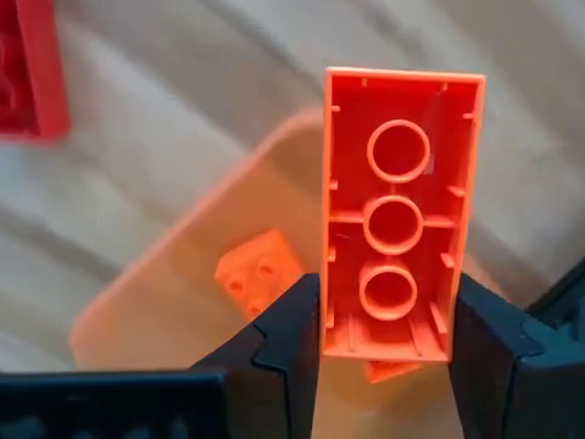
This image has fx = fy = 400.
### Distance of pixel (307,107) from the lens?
~0.176 m

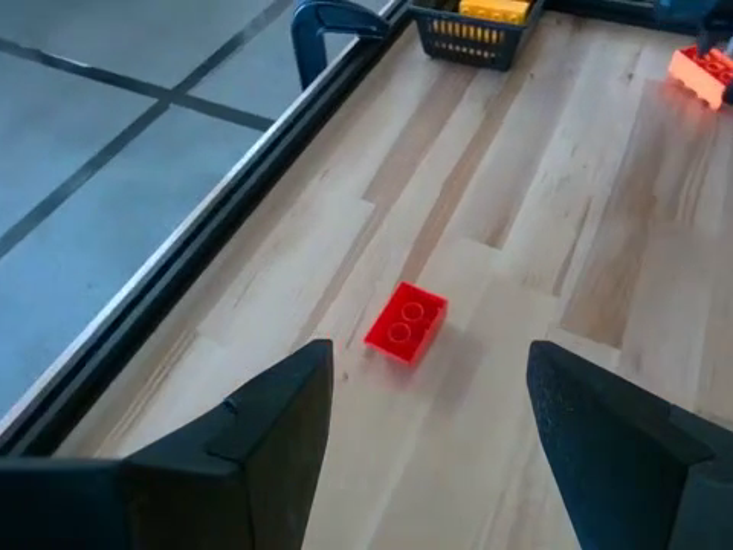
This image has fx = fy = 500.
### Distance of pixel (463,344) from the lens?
~0.301 m

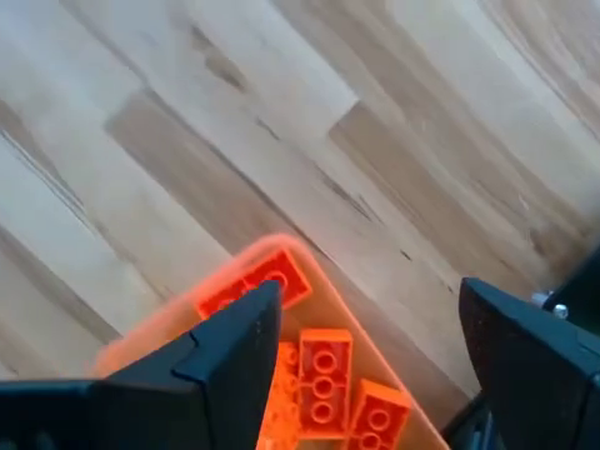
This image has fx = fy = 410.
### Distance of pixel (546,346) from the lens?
~0.066 m

